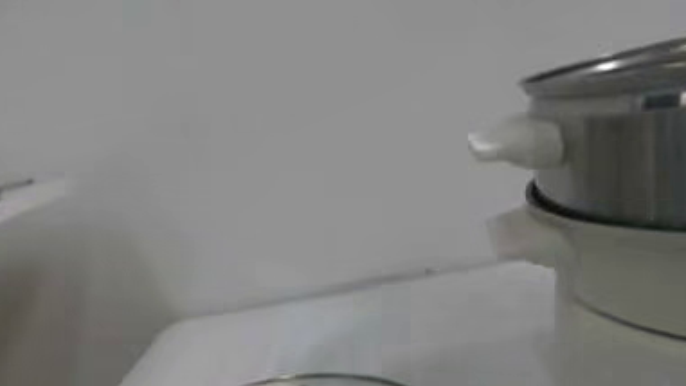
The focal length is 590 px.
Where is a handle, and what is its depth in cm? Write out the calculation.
Pixel: (521, 141)
Edge pixels: (469, 142), (562, 142)
Size in the image = 562 − 469 = 93 px
Actual size ≈ 5.2 cm
Distance = focal length × actual size / size in the image = 590 × 5.2 / 93 = 33.0 cm
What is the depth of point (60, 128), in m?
0.722
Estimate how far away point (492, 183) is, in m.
0.688
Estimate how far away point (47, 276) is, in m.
0.786
